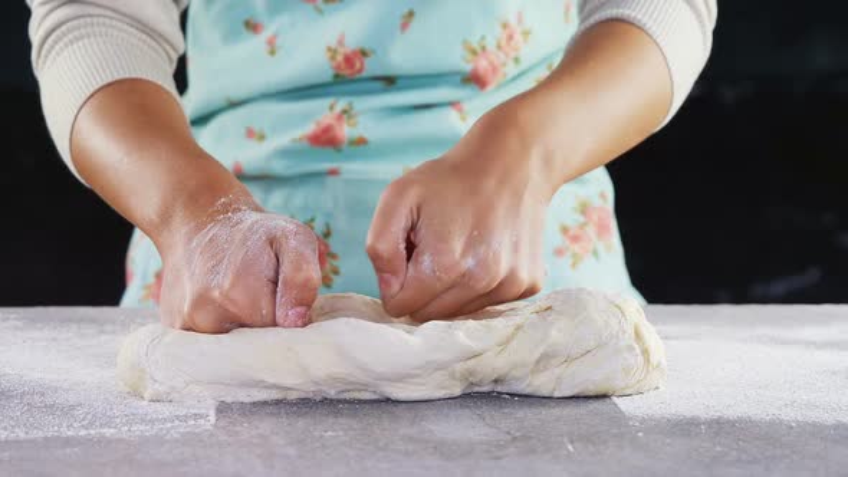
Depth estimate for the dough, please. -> 92.9 centimetres
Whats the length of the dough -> 32.0 centimetres
